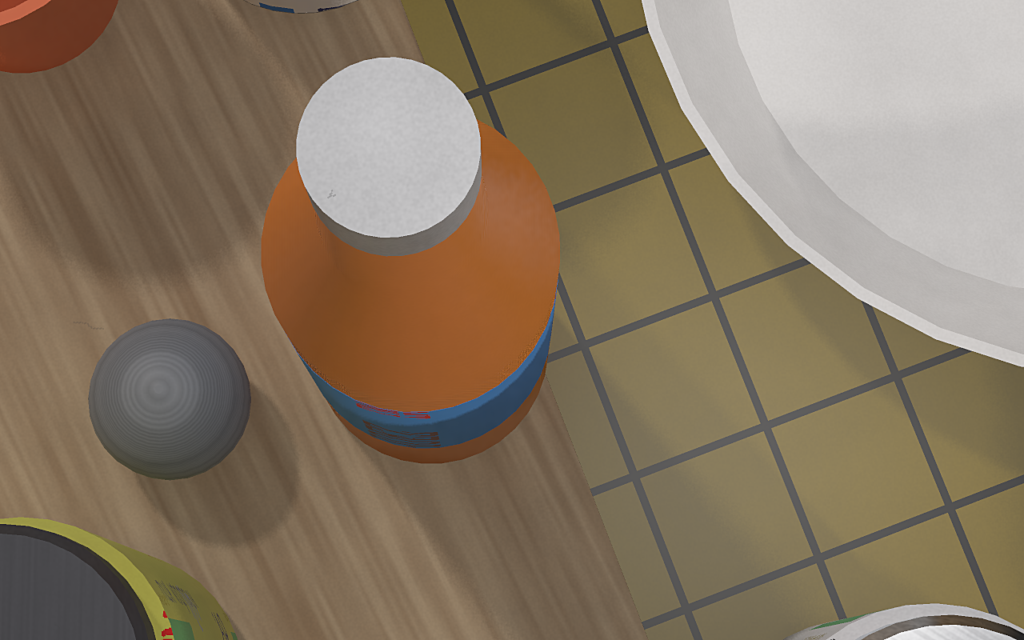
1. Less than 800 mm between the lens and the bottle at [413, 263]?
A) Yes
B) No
A
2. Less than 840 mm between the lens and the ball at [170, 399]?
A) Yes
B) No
A
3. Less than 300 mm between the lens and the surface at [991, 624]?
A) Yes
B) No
B
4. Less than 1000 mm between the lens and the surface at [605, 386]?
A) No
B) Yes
B
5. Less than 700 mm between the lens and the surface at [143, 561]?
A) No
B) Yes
B
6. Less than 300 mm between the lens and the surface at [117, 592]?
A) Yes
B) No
B
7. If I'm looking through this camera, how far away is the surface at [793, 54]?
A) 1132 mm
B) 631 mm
B
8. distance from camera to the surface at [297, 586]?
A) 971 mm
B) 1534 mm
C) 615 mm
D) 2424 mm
C
